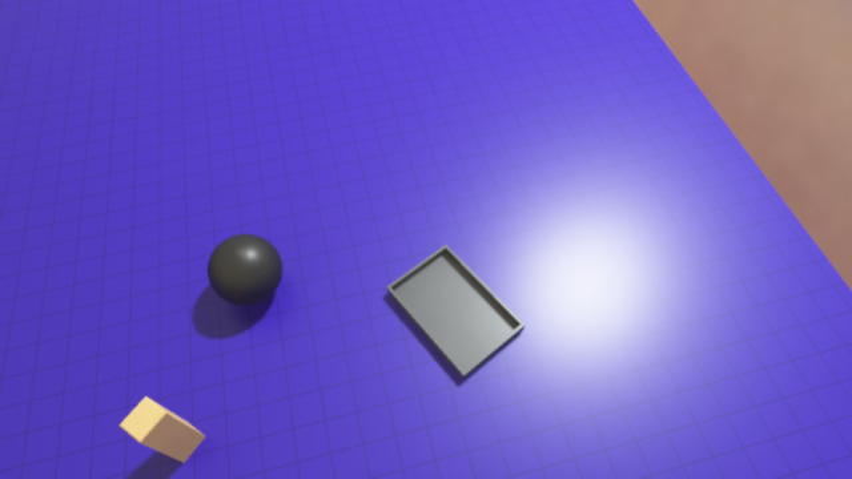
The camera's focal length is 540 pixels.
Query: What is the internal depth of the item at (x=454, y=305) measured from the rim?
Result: 0.008 meters
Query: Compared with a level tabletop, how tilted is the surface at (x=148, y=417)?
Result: 1 degree
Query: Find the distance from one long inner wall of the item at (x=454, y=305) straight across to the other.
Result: 0.059 meters
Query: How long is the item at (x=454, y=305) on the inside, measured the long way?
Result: 0.090 meters
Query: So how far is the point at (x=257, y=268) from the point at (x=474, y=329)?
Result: 0.173 meters
